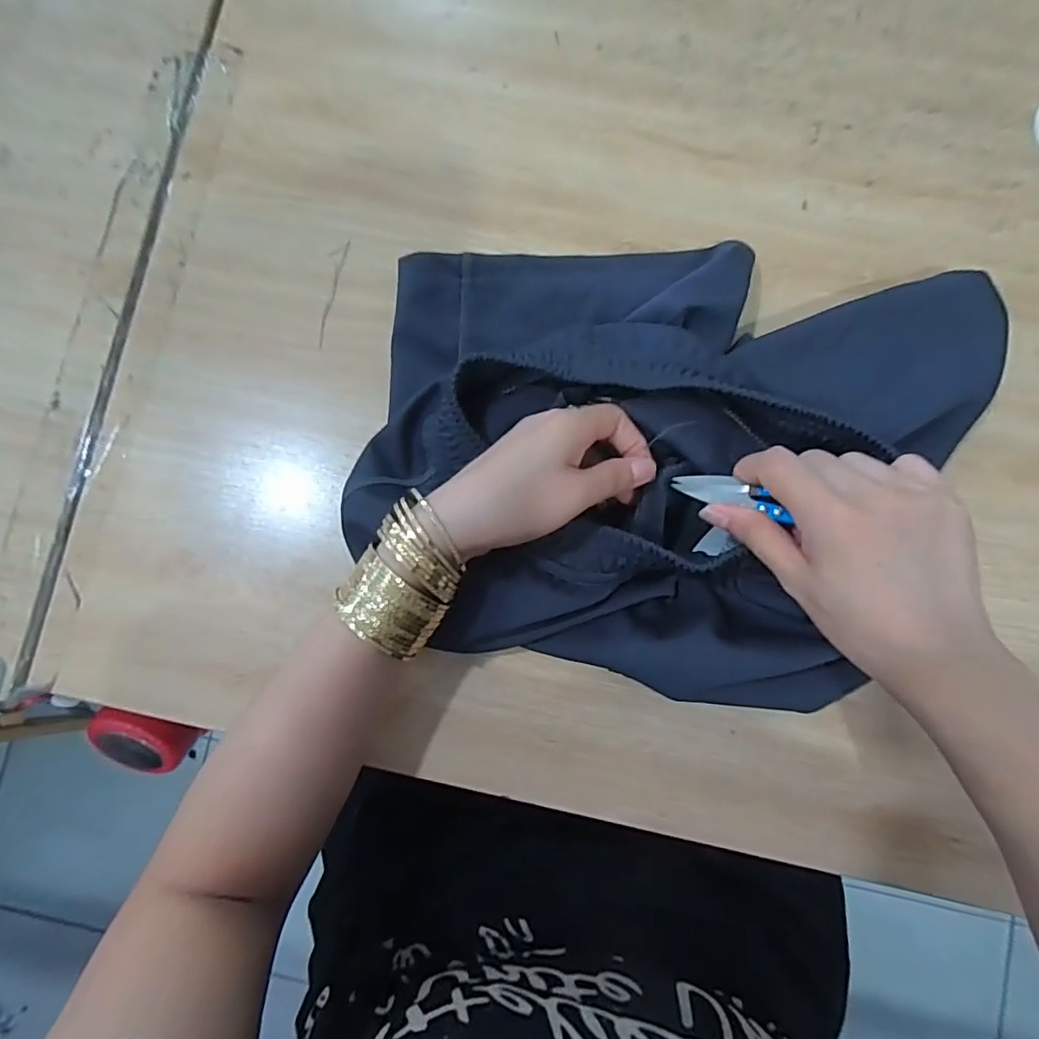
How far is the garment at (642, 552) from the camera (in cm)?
31.8
